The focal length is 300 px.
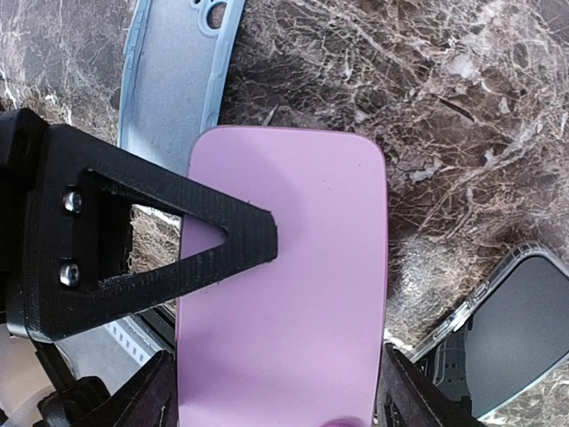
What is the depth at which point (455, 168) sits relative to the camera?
116 mm

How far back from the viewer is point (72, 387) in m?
0.083

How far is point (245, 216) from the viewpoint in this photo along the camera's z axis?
81 millimetres

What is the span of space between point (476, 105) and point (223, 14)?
5.18 inches

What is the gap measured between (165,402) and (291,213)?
0.246 ft

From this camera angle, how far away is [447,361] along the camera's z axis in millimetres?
134

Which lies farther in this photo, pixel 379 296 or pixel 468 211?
pixel 468 211

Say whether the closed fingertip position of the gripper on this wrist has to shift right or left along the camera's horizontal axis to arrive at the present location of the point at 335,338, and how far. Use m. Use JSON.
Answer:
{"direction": "right", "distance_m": 0.017}

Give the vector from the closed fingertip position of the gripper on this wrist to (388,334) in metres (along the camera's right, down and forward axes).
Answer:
(0.062, 0.015, 0.060)

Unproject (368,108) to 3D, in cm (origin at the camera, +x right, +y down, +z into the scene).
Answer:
(4.0, -4.7, 12.4)

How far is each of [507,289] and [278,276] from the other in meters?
0.110

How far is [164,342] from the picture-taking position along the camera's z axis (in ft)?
0.829

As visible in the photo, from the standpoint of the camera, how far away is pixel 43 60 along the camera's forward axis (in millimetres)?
223

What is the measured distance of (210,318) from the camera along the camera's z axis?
0.085 m

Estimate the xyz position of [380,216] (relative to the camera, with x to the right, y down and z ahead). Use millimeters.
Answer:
(29, 1, 82)

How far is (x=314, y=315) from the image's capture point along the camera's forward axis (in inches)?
3.28

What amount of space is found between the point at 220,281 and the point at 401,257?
9.3 centimetres

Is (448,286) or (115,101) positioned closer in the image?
(448,286)

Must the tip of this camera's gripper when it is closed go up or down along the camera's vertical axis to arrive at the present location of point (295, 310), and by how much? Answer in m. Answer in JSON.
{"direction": "up", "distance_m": 0.025}

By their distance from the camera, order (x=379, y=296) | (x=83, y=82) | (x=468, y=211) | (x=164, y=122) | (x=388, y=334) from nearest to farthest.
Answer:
(x=379, y=296), (x=468, y=211), (x=388, y=334), (x=164, y=122), (x=83, y=82)

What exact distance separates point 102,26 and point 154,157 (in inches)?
4.64

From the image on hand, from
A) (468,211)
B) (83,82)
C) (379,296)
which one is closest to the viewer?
(379,296)

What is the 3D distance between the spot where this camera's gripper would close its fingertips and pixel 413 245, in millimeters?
85

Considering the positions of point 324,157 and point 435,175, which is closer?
point 324,157

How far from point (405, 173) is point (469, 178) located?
0.097 feet

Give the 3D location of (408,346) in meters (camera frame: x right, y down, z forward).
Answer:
(0.074, 0.074, 0.150)

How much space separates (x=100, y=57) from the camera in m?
0.185
